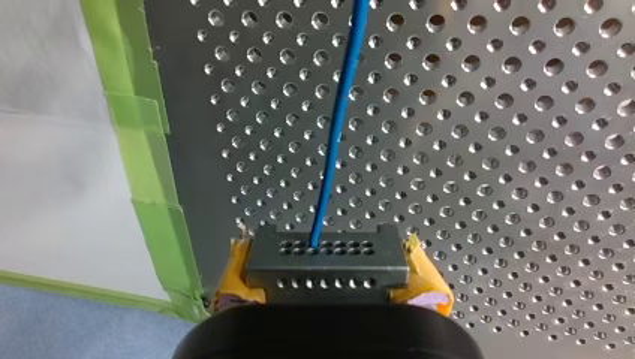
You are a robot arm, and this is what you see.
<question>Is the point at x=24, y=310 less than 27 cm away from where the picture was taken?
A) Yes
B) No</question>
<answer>B) No</answer>
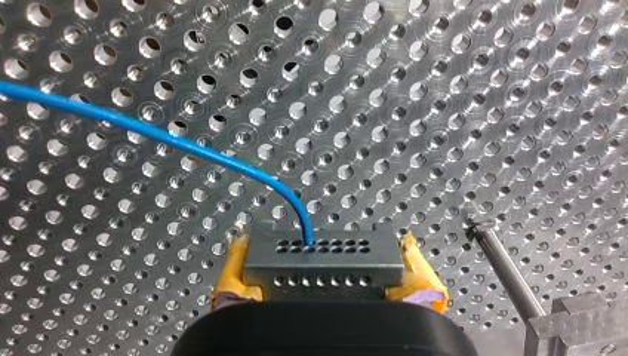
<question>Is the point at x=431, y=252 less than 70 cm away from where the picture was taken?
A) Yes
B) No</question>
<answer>A) Yes</answer>
